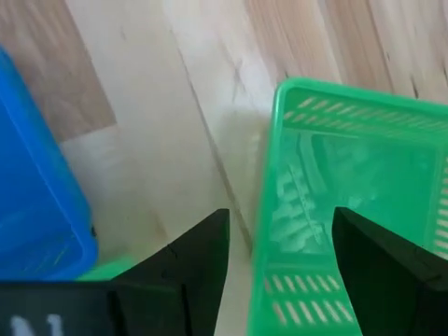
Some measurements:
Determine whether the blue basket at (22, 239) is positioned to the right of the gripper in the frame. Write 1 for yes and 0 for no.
0

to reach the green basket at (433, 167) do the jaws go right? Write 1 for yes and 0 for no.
1

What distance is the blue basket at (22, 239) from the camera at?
0.151 m.

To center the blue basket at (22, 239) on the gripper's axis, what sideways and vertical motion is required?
Left: 0.126 m, then down: 0.030 m.

